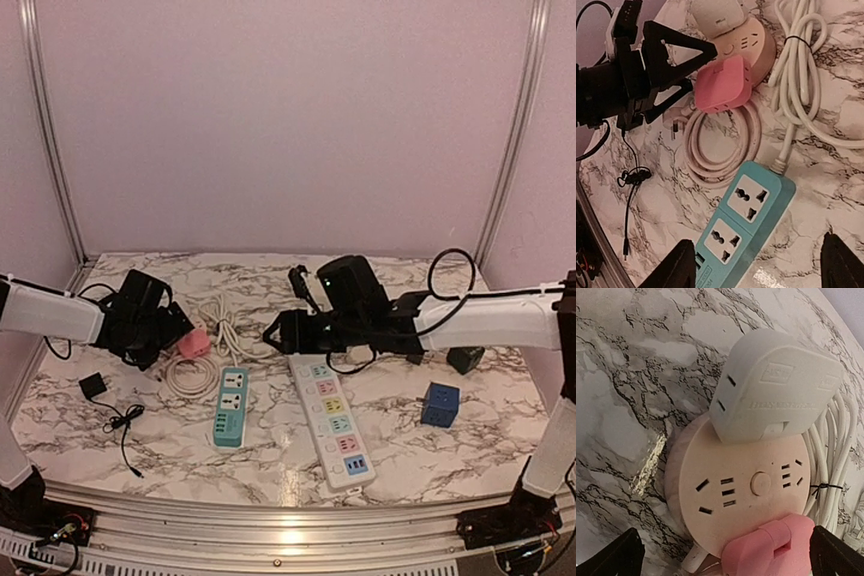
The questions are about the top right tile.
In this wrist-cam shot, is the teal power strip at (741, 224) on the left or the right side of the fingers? Left
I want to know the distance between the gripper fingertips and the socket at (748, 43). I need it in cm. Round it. 24 cm
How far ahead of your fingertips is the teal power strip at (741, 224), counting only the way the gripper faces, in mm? 92 mm
